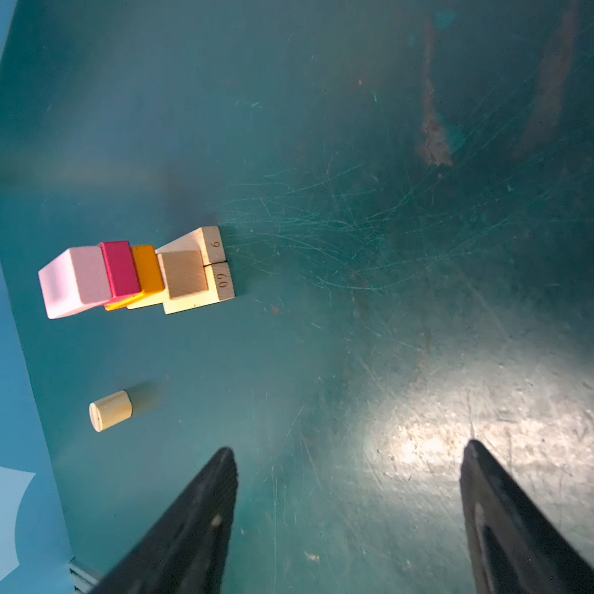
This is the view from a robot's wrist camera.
Query: In the camera's view, which way, right or left, should the tan block at (182,275) be pushed to move it away from the gripper?
Result: Left.
Query: Is the tan block at (182,275) neither right of the centre nor in the exact middle of the photo?
Result: Yes.
